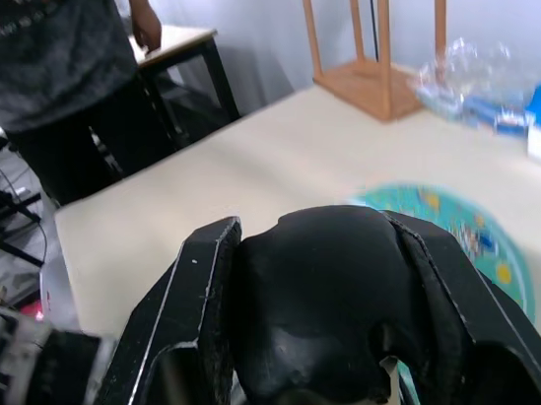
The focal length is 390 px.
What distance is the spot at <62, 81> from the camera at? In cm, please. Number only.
84.5
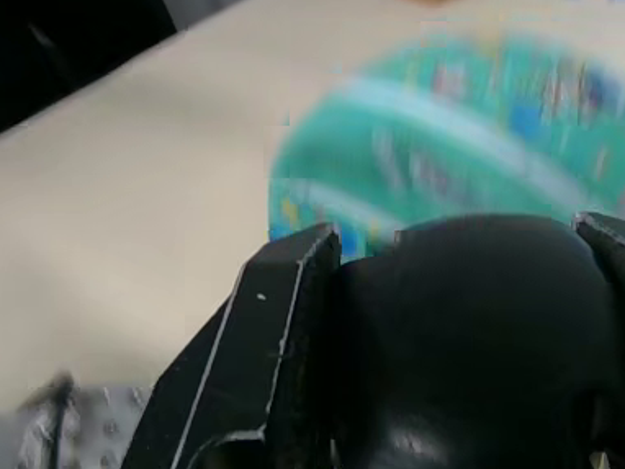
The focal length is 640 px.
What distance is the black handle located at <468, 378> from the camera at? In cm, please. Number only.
6.5
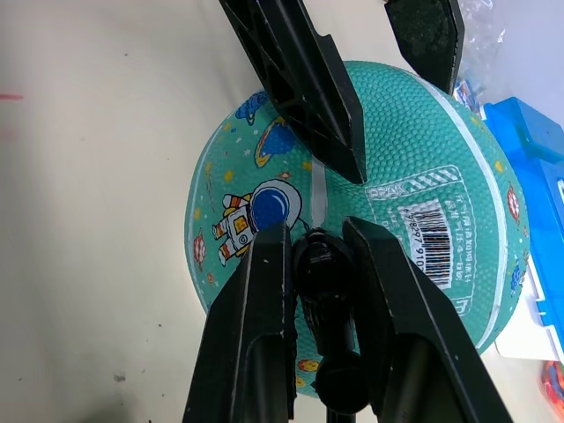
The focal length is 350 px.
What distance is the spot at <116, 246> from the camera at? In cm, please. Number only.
19.6
